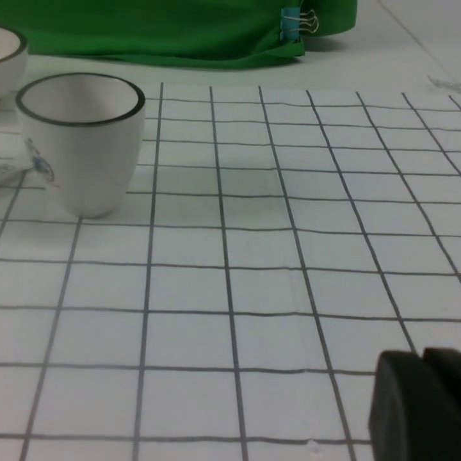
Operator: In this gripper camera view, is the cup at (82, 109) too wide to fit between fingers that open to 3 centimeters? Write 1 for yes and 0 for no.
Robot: 1
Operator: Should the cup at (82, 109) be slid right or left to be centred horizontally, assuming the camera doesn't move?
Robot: right
